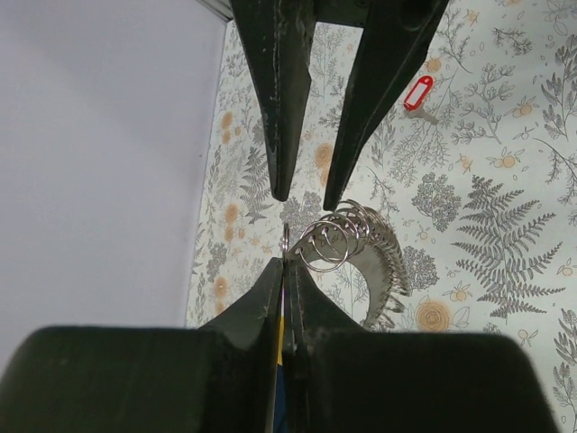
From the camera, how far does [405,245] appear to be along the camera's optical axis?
17.42 inches

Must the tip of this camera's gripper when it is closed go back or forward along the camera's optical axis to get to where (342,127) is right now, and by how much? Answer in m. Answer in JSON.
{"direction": "back", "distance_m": 0.032}

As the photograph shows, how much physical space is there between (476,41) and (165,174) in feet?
1.990

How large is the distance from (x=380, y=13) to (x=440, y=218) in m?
0.364

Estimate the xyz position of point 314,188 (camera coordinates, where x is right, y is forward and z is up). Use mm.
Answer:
(37, 562, 53)

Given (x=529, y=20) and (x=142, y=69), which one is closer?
(x=529, y=20)

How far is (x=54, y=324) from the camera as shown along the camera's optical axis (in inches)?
23.45

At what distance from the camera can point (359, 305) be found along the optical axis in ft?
1.551

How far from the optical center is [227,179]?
72.8cm

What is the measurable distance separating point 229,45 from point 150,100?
0.235 m

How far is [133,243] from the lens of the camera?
70.0 centimetres

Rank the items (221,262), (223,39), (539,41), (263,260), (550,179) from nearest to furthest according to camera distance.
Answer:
1. (550,179)
2. (539,41)
3. (263,260)
4. (221,262)
5. (223,39)

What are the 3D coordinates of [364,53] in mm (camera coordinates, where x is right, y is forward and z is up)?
(21, 101, 48)

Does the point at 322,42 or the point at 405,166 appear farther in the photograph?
the point at 322,42

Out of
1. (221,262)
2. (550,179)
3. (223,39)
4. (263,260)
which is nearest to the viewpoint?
(550,179)

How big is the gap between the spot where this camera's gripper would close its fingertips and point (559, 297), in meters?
0.321

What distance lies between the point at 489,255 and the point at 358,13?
32.7 cm

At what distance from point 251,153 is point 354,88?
59.5 centimetres

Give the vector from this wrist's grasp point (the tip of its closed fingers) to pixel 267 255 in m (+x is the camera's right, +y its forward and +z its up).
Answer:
(-0.037, 0.462, -0.041)

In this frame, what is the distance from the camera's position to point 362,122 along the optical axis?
0.114 meters

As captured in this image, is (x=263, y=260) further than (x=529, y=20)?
Yes

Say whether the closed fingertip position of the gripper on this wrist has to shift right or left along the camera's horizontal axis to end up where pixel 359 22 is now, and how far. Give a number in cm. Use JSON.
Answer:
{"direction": "right", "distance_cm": 3.1}

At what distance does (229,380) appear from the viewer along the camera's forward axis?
0.041 m

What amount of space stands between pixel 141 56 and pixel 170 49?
0.244 ft

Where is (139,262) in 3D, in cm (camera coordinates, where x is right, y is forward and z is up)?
(-30.6, 70.7, -8.4)

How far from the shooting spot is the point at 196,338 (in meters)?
0.033

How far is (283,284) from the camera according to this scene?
11.2cm
